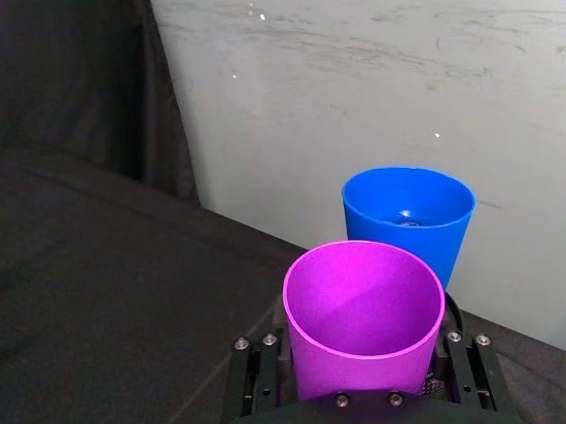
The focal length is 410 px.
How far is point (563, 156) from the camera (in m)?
0.502
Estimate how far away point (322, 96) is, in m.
0.672
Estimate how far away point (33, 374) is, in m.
0.308
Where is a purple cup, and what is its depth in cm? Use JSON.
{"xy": [364, 303], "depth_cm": 14.0}
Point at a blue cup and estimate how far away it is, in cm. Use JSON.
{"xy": [417, 210], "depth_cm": 22.2}
